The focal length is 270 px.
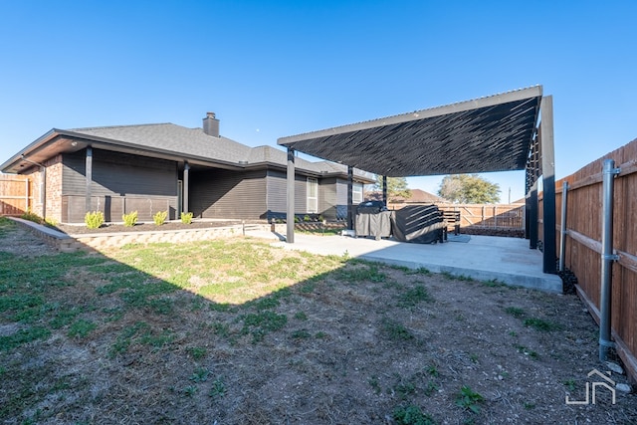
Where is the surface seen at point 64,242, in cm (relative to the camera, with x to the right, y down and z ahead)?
(-563, 66, 605)

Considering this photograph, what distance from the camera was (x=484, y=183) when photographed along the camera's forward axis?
96.4 feet

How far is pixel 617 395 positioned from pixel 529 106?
4.14 m

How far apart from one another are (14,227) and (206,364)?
43.7 feet

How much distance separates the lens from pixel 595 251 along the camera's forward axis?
2719mm

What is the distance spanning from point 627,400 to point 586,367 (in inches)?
14.0

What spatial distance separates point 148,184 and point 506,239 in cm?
1276

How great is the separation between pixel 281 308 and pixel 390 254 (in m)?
3.27

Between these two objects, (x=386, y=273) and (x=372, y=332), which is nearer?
(x=372, y=332)

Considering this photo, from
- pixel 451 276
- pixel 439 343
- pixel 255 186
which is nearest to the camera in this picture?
pixel 439 343

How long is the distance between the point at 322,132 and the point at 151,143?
6742mm

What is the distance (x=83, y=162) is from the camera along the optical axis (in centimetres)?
936

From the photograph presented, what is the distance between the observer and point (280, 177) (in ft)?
42.4

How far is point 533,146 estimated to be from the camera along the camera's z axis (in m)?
6.87

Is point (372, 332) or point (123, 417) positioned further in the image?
point (372, 332)

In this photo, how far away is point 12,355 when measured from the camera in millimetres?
2092

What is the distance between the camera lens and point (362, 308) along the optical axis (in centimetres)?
317

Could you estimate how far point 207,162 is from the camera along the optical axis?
10.9m

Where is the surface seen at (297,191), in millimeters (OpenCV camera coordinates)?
(-1086, -1061, 13875)

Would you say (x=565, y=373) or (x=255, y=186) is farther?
(x=255, y=186)

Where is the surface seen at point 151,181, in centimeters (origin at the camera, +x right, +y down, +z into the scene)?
(-653, -121, 1070)

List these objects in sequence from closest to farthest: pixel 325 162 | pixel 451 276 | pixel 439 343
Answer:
pixel 439 343
pixel 451 276
pixel 325 162

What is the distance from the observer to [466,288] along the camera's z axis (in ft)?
12.9
